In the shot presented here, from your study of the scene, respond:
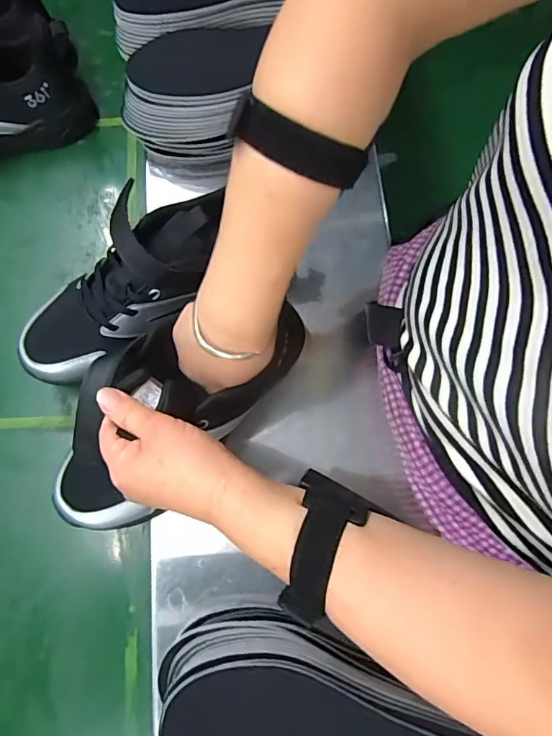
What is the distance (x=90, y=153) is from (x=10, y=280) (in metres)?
0.167

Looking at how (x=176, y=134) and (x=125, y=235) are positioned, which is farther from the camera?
(x=176, y=134)

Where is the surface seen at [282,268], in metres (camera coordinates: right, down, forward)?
(0.002, -0.057, 0.275)

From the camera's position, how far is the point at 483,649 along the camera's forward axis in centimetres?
24.1

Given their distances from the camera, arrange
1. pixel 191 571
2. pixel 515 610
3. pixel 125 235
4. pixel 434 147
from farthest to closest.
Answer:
pixel 434 147 > pixel 191 571 > pixel 125 235 > pixel 515 610

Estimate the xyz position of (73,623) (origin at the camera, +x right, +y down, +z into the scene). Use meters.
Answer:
(-0.175, 0.215, 0.419)

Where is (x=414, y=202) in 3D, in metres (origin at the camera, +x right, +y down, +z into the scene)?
(0.279, -0.348, 1.037)

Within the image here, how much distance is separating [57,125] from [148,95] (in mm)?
136

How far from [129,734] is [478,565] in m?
0.321

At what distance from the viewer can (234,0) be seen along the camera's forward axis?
42.3 centimetres

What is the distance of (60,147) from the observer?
1.638 feet

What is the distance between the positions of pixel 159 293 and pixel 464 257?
21.7cm

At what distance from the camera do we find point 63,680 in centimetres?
40.8

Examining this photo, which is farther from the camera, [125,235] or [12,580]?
[12,580]

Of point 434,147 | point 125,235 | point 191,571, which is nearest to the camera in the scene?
point 125,235

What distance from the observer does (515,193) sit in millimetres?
212

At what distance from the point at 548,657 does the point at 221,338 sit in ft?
0.699

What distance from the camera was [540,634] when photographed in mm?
239

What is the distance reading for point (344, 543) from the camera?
27.2 cm

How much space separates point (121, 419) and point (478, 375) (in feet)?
0.687

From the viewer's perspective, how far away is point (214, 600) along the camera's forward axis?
40.8 centimetres

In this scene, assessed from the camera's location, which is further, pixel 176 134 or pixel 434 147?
pixel 434 147

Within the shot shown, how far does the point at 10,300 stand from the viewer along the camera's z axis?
0.461 meters
